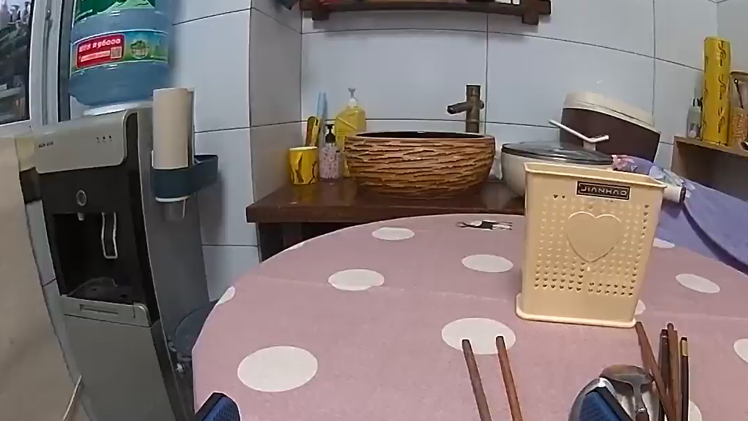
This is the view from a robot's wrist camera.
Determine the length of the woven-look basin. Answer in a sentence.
The real-world length of the woven-look basin comes to approximately 352 millimetres.
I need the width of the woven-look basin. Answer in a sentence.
Edge to edge, the woven-look basin spans 148 millimetres.
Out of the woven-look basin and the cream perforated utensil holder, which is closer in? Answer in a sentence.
From the camera's viewpoint, the closer of the woven-look basin and the cream perforated utensil holder is the cream perforated utensil holder.
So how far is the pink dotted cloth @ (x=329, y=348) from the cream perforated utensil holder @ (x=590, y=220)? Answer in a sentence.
Measured in 3D, the distance from the pink dotted cloth @ (x=329, y=348) to the cream perforated utensil holder @ (x=590, y=220) is 275 millimetres.
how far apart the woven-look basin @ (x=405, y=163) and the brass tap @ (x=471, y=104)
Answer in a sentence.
A straight line from the woven-look basin @ (x=405, y=163) to the brass tap @ (x=471, y=104) would be 407 millimetres long.
